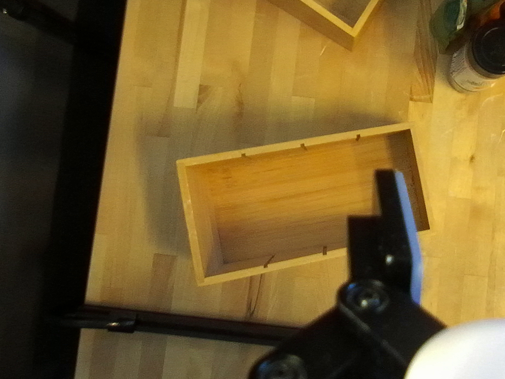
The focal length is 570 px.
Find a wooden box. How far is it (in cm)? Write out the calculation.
Location: (272, 196)
Edges: (186, 223), (420, 183)
Size in the image = sqrt((420 - 186)^2 + (223 - 183)^2) = 237 px
Physical size ≈ 26.2 cm
Distance from the camera = focal length * physical size / size in the image = 570 * 26.2 / 237 = 63.0 cm
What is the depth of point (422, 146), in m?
0.68
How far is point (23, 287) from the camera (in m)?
0.80
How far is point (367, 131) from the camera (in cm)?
61.2
